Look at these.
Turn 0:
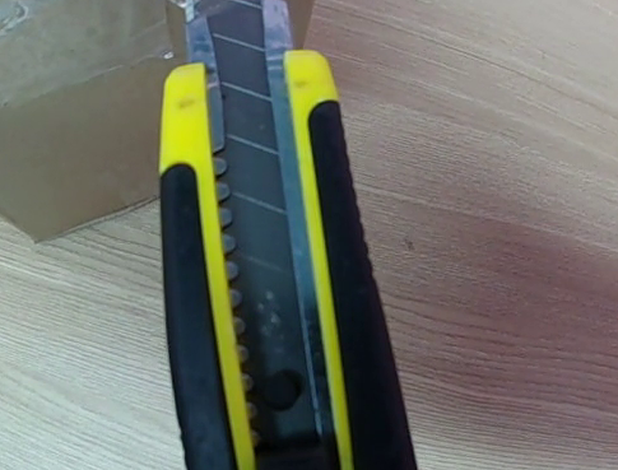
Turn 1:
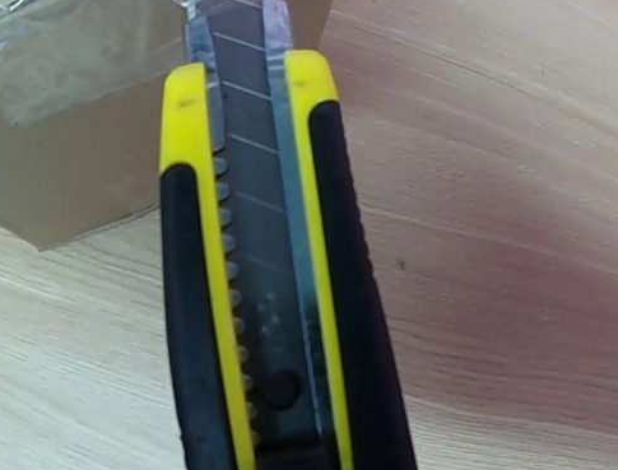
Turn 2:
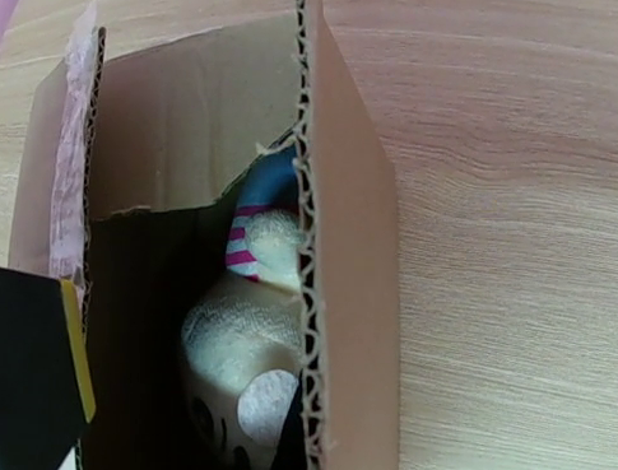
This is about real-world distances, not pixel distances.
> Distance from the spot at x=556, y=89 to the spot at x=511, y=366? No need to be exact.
167 millimeters
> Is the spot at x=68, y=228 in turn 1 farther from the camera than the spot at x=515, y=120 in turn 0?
no
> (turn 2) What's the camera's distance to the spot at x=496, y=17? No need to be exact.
316 millimeters
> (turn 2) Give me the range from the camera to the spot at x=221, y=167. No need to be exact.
170 millimeters
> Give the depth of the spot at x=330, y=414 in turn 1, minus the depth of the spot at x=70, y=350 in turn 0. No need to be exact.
-158 millimeters
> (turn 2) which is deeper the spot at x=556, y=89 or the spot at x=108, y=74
the spot at x=556, y=89
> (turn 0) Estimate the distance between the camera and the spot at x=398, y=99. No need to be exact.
269 millimeters
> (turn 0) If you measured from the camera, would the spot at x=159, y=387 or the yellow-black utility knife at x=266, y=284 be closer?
the yellow-black utility knife at x=266, y=284
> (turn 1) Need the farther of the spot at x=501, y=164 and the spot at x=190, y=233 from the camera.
the spot at x=501, y=164
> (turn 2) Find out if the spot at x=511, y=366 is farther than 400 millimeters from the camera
no
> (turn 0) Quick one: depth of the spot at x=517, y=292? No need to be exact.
252 millimeters
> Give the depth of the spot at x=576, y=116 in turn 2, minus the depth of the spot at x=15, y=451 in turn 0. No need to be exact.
72 millimeters
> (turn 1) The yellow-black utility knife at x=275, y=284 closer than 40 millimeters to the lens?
no
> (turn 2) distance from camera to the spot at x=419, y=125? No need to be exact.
321 millimeters
